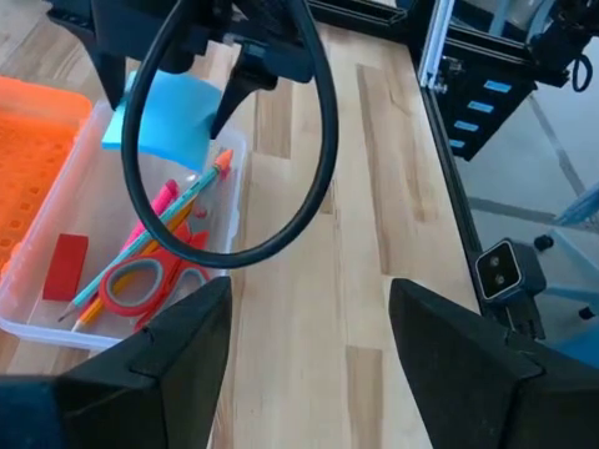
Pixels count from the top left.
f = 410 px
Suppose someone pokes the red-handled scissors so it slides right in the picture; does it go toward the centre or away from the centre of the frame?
toward the centre
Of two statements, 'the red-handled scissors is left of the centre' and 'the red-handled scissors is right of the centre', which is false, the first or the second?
the second
